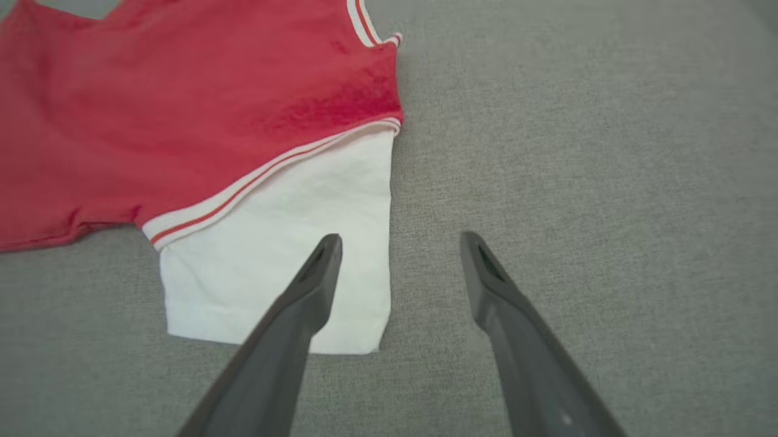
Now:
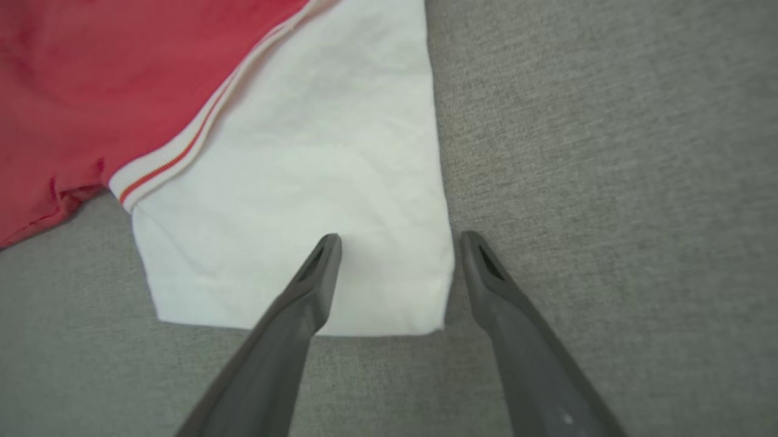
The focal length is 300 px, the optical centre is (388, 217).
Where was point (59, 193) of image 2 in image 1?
[80, 222]
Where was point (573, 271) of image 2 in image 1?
[455, 319]
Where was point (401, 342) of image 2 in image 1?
[352, 359]
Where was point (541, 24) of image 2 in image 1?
[452, 180]
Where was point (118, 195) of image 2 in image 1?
[150, 236]
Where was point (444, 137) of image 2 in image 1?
[393, 233]
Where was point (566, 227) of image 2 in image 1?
[454, 294]
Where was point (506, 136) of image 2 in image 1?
[427, 238]
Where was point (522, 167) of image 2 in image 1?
[434, 257]
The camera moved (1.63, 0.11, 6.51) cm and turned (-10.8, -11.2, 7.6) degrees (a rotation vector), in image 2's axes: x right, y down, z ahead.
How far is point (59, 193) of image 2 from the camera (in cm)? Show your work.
In image 1: (80, 222)
Lens distortion: too large to triangulate
Depth ≈ 15.2 cm
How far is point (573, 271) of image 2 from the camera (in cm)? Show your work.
In image 1: (455, 319)
Lens distortion: small
Corrected for the turn = (455, 319) rotated by (10.8, 11.2, -7.6) degrees = (526, 250)
Disparity in x = 526 - 573 = -47 px
Pixels from centre = 526 - 388 = 138 px
Depth = (focal length * move right - pixels from centre * move ahead) / disparity = (300 * 1.63 - 138 * 6.51) / (-47) = (489 - 898.38) / (-47) = -409.38 / (-47) = 8.7 cm
